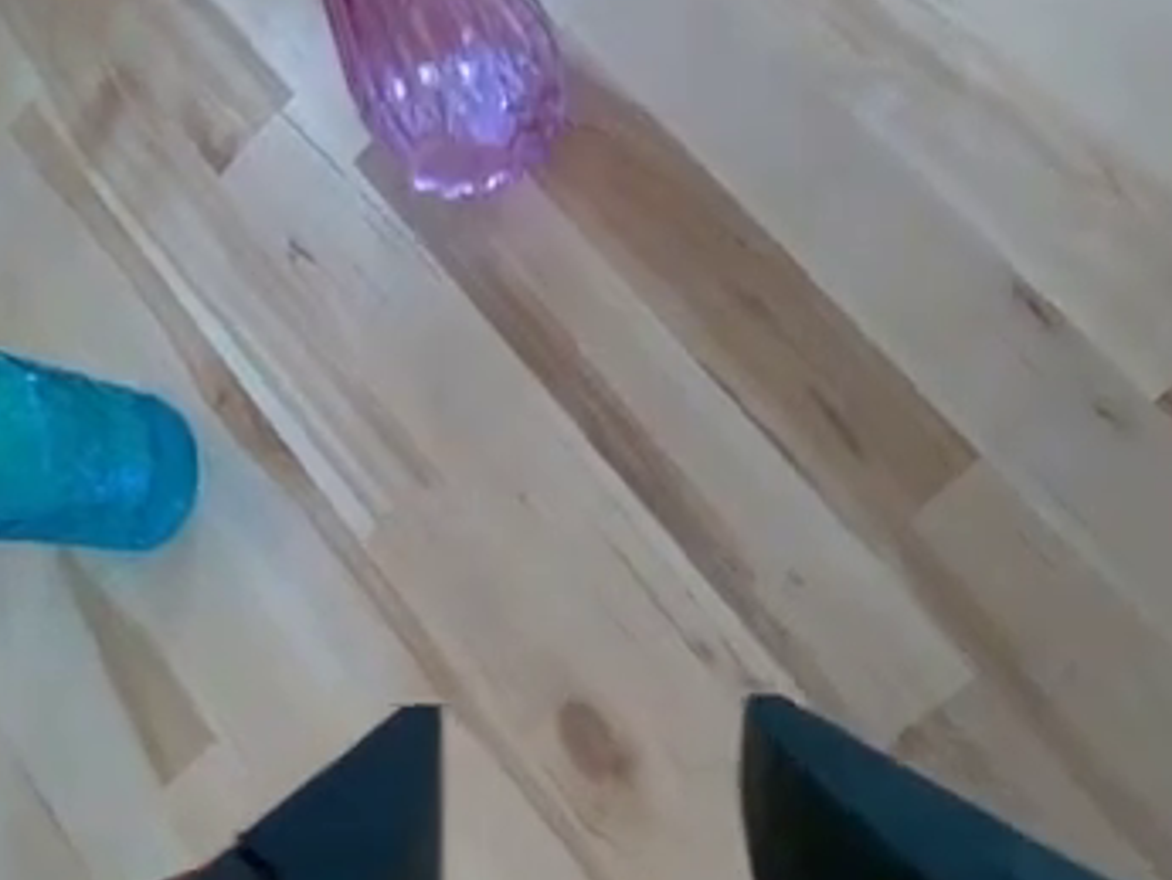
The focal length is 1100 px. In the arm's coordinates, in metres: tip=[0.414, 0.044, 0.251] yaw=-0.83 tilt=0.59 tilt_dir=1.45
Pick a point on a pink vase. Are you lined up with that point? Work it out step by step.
Pink vase: pixel (443, 28)
Spot straight below the gripper: (853, 672)
Gap right in the picture ≈ -0.101 m
Gap up in the picture ≈ 0.187 m
Picture right, in the arm's axes = (cos(yaw), sin(yaw)) = (cos(-0.83), sin(-0.83)) = (0.675, -0.738)
Picture up, in the arm's axes = (-sin(yaw), cos(yaw)) = (0.738, 0.675)
Move = gap right · picture right + gap up · picture up = -0.101 · (0.675, -0.738) + 0.187 · (0.738, 0.675) = (0.070, 0.201) m
Goal = tip + move = (0.414, 0.044) + (0.070, 0.201) = (0.484, 0.245) m
Distance to move = √(0.070² + 0.201²) = 0.213 m
Lined up (within 0.02 m)? 0.213 ≥ 0.02, so no
